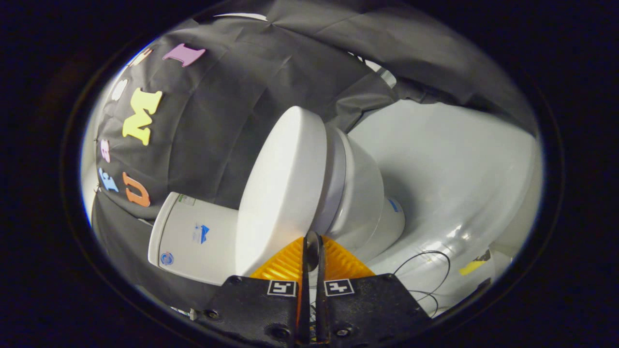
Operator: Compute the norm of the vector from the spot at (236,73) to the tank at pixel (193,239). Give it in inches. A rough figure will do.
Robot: 36 inches
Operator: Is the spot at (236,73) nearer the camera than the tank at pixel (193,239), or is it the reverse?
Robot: the tank at pixel (193,239)
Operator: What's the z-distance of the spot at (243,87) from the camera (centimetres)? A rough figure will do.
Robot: 65 centimetres
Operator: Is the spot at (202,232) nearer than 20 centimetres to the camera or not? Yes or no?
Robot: no
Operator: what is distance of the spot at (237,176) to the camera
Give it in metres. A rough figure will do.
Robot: 0.98 metres
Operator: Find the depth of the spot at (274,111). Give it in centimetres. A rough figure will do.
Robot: 81 centimetres
